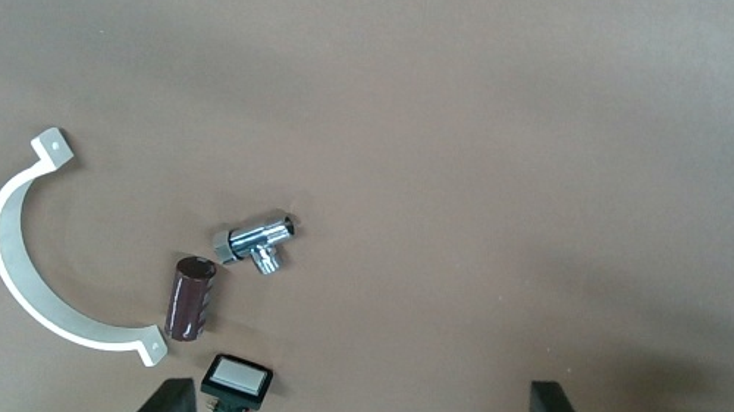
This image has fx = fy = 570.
**Question:** To have a horizontal scan of the image reach the white curved clamp before the black switch, should it begin at the left or right edge? Answer in JSON.
**Answer:** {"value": "left"}

**Question:** If the white curved clamp were pushed straight away from the metal fitting, which way would it move from the camera's view, left or right? Answer in JSON.
**Answer:** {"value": "left"}

**Question:** To tow the black switch toward the nearer side edge of the picture, do you pull it left? Answer in JSON.
**Answer:** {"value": "yes"}

**Question:** In top-left-origin pixel coordinates, would checking whether the y of the black switch is below the y of the brown cylinder seen at (188, 299) numerically return true? Answer in JSON.
**Answer:** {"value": "no"}

**Question:** If the image is read out row by row starting from the top, is the black switch reached before the brown cylinder seen at (188, 299)? Answer in JSON.
**Answer:** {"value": "no"}

**Question:** With columns numbered from the right edge, is the column shift that would bring the brown cylinder seen at (188, 299) to the centre negative or positive? Answer in JSON.
**Answer:** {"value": "negative"}

